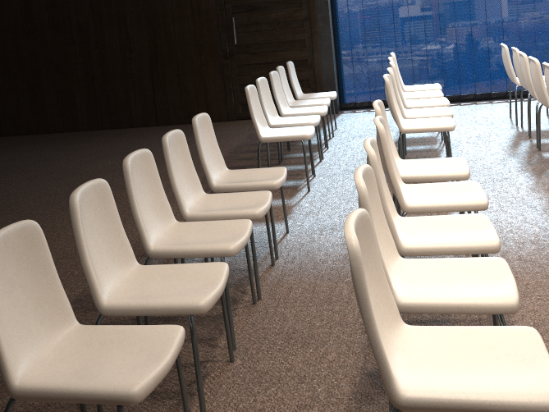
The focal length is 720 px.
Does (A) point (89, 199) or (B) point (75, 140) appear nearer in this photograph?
(A) point (89, 199)

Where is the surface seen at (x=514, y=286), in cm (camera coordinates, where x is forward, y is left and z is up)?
(268, -86, -28)

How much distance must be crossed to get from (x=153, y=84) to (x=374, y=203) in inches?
311

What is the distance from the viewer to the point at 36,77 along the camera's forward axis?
417 inches

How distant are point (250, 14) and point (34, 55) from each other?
11.0ft

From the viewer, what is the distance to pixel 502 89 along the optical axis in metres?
9.72

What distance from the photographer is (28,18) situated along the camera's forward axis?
10348 mm

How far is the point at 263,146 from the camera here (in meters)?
8.18

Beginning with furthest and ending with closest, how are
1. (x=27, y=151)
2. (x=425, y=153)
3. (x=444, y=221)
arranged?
(x=27, y=151)
(x=425, y=153)
(x=444, y=221)

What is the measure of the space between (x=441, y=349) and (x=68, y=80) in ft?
30.3

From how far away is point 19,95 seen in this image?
35.2 feet

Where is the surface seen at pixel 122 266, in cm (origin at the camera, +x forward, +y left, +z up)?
(316, 65, -25)

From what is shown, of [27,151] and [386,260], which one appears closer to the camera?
[386,260]

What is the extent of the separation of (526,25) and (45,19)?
6.84 metres

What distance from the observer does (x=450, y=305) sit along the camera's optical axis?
102 inches

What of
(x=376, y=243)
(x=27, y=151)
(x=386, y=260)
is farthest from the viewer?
(x=27, y=151)

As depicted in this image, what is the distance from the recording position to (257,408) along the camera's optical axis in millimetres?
2981

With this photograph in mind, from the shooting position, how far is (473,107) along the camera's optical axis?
9.38 metres

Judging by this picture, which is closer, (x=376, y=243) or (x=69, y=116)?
(x=376, y=243)

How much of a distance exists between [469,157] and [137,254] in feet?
11.0

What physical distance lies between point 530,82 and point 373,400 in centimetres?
464

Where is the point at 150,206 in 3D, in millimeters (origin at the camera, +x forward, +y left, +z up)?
(3685, 626, 1)

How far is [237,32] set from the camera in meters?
9.93
